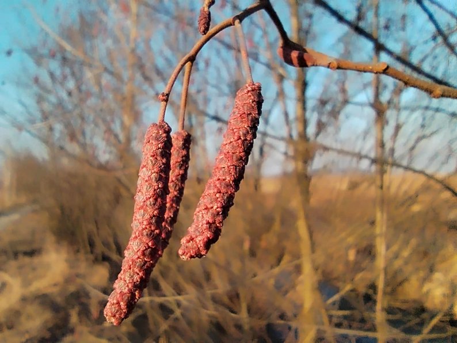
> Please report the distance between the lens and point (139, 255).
13.8 cm
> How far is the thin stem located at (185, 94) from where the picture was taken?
15.3 cm
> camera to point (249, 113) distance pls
14.0 cm
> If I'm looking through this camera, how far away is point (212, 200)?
13.2 cm
